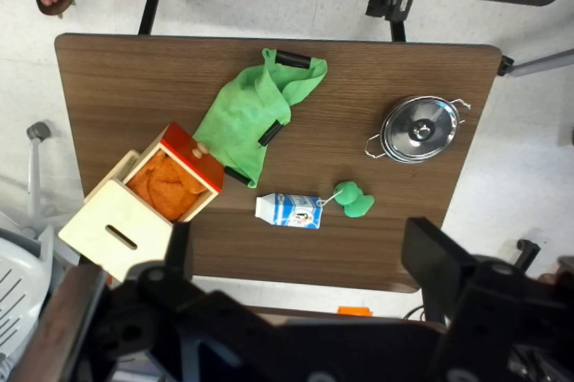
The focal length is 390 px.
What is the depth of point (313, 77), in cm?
55.0
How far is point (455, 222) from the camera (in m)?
1.46
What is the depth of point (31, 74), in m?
1.37
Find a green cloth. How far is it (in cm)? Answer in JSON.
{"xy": [272, 85], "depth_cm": 52.4}
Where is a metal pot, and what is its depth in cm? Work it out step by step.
Pixel: (421, 123)
Endpoints: (392, 109), (443, 149)
Apparent size = √((443 - 392)² + (149 - 109)²) = 65 px
Real size ≈ 9.6 cm
Depth = focal length · real size / apparent size = 390 · 9.6 / 65 = 57.6 cm
